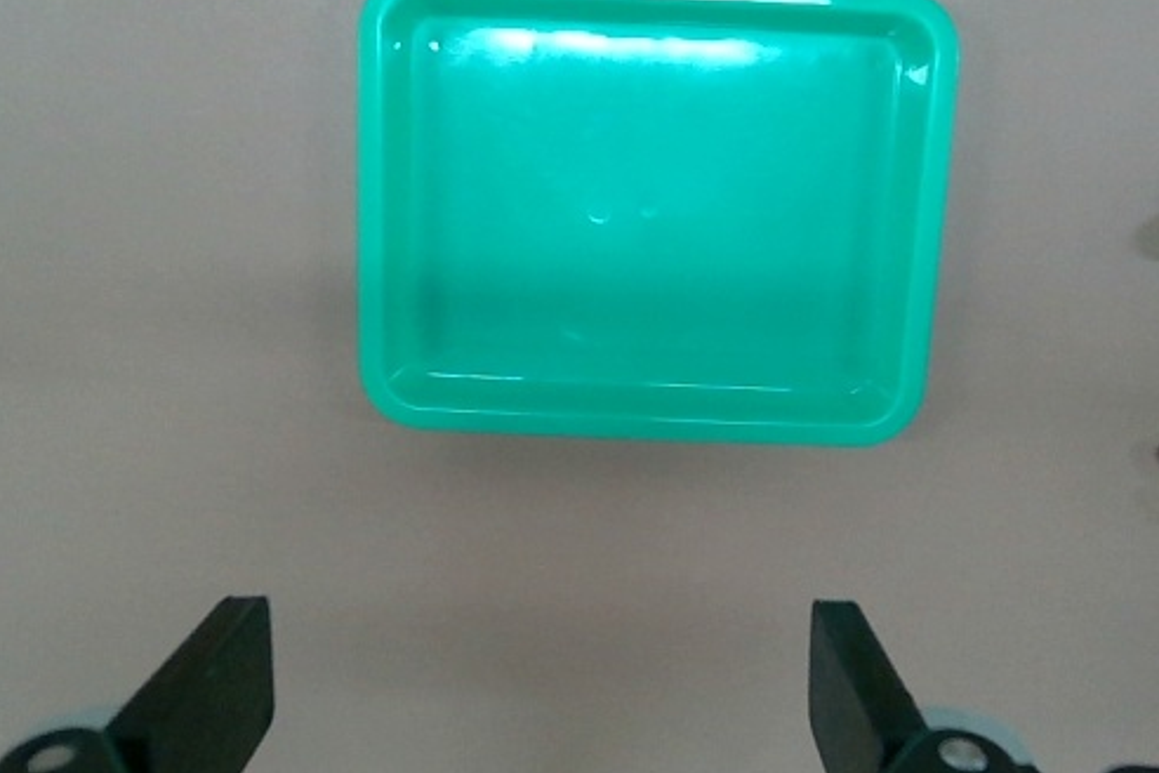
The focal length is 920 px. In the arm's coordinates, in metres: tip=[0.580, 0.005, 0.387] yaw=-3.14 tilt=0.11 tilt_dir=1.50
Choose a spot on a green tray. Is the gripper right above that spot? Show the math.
Green tray: pixel (653, 194)
Going straight down, the gripper lands at: (589, 250)
Gap right in the picture ≈ 0.039 m
Gap up in the picture ≈ 0.033 m
Picture right, in the arm's axes = (cos(yaw), sin(yaw)) = (cos(-3.14), sin(-3.14)) = (-1.000, -0.002)
Picture up, in the arm's axes = (-sin(yaw), cos(yaw)) = (0.002, -1.000)
Move = gap right × picture right + gap up × picture up = 0.039 × (-1.000, -0.002) + 0.033 × (0.002, -1.000) = (-0.039, -0.033) m
New position = tip + move = (0.580, 0.005) + (-0.039, -0.033) = (0.541, -0.028) m
Distance to move = √((-0.039)² + (-0.033)²) = 0.051 m
Lined up (within 0.02 m)? 0.051 ≥ 0.02, so no
